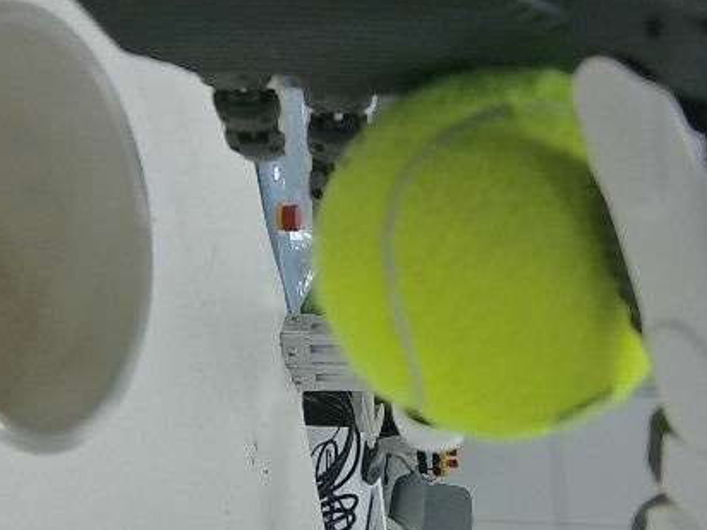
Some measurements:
1. How far away from the viewer does the ball seen at (477, 259) sit?
4.0 inches
2. camera to point (383, 361) distance pls
4.3 inches
3. What is the distance between the camera and point (160, 477)?
16.8 inches
4. Report the depth value at point (139, 508).
15.8 inches
5. Estimate how far from the lens point (412, 386) is.
4.3 inches
